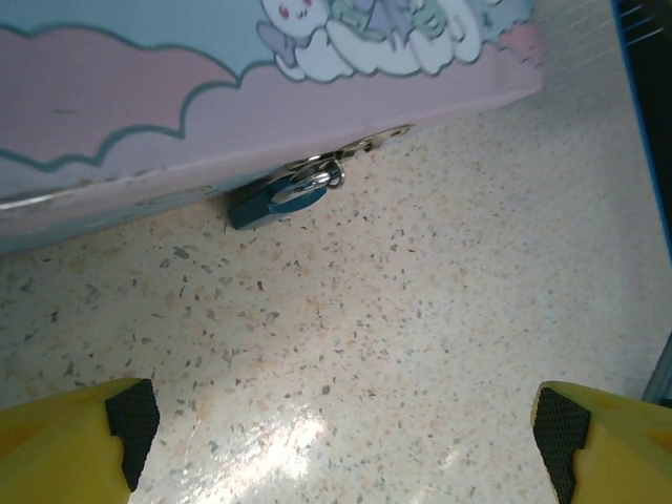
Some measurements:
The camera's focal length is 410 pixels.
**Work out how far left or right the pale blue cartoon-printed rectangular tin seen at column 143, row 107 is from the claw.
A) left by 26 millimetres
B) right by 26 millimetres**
A

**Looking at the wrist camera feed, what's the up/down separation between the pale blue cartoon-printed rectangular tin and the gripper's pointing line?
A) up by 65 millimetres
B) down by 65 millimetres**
A

